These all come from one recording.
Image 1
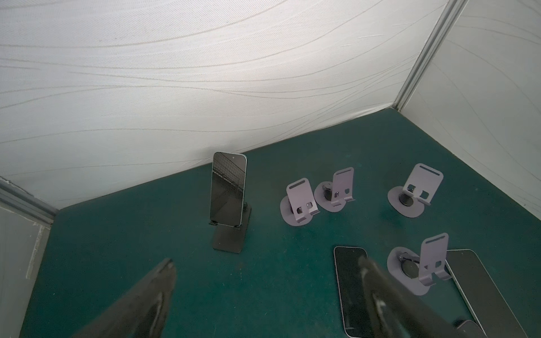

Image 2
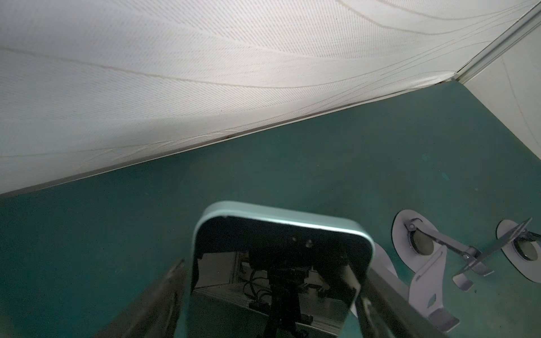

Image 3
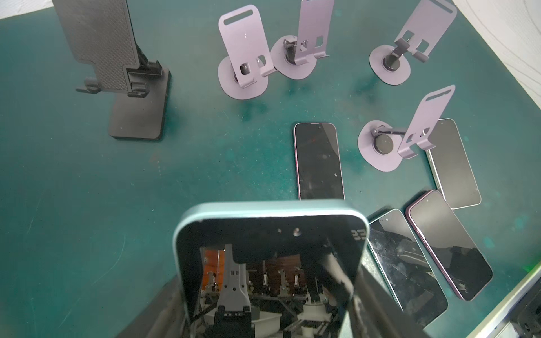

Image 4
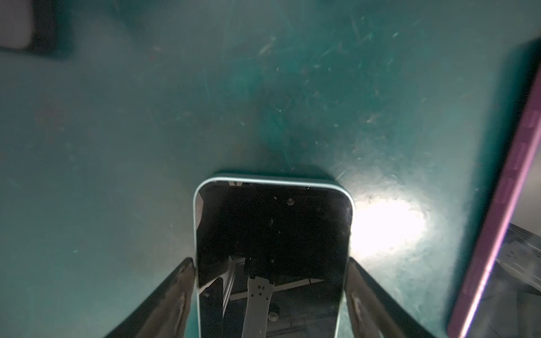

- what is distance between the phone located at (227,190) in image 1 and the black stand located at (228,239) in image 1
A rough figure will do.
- 127 mm
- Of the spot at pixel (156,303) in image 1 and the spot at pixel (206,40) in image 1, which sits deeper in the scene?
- the spot at pixel (206,40) in image 1
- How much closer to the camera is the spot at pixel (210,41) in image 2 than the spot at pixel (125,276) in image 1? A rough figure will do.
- 244 mm
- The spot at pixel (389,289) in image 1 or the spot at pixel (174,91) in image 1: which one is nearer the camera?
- the spot at pixel (389,289) in image 1
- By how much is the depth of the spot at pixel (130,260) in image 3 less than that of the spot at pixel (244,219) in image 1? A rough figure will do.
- 233 mm
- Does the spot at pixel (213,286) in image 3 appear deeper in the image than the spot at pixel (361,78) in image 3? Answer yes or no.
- no
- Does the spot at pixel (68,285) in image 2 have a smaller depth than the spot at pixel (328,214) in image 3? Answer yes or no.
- no
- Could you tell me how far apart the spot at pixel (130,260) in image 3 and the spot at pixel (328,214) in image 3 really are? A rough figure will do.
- 282 mm
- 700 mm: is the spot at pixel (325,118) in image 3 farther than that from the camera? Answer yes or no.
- no
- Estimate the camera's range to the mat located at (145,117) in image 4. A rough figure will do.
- 89 mm
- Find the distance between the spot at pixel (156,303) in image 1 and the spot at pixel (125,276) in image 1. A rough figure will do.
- 455 mm
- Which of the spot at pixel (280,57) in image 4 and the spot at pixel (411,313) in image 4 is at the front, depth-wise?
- the spot at pixel (280,57) in image 4
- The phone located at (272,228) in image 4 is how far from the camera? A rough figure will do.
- 90 mm
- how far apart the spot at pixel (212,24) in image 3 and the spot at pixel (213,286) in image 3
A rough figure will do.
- 394 mm
